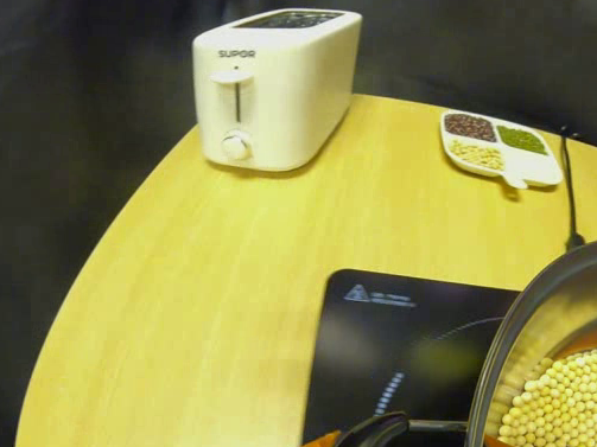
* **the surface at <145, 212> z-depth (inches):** 14.5
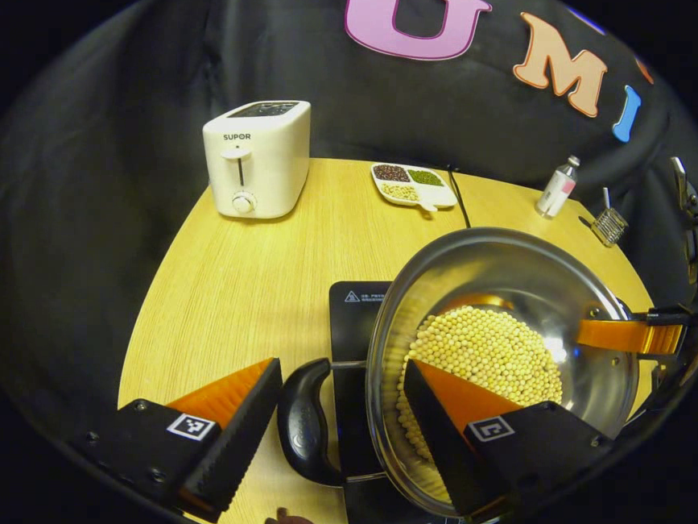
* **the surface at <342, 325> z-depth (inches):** 8.3
